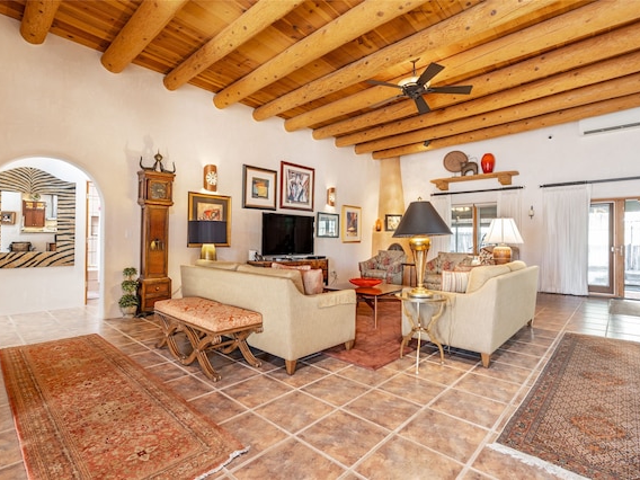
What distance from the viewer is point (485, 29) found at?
328cm

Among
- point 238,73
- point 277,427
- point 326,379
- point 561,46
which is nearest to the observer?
point 277,427

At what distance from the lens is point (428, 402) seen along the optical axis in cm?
224

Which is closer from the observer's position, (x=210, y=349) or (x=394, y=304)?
(x=210, y=349)

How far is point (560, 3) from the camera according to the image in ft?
10.7

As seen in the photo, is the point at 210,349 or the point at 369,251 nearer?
the point at 210,349

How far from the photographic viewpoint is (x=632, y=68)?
4.09m

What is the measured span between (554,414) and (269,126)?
19.6 ft

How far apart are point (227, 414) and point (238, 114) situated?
5140mm

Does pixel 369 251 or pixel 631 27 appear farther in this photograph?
pixel 369 251

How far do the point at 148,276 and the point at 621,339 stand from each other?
19.2 feet

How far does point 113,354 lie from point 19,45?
3704mm

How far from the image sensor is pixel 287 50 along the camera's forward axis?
13.3ft

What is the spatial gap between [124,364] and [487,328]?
3.15m

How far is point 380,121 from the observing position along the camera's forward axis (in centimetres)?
612

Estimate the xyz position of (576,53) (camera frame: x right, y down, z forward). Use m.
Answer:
(3.05, -2.21, 3.86)

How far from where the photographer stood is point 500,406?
7.15ft

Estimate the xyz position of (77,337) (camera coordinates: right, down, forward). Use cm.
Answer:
(-264, 106, 372)

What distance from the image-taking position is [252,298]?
9.81ft

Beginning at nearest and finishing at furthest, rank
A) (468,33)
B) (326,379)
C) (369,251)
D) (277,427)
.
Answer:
(277,427), (326,379), (468,33), (369,251)

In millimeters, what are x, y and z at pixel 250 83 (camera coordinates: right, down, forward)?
(-980, -2223, 4784)

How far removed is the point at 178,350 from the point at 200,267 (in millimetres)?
928

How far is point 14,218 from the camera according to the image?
5.08 meters
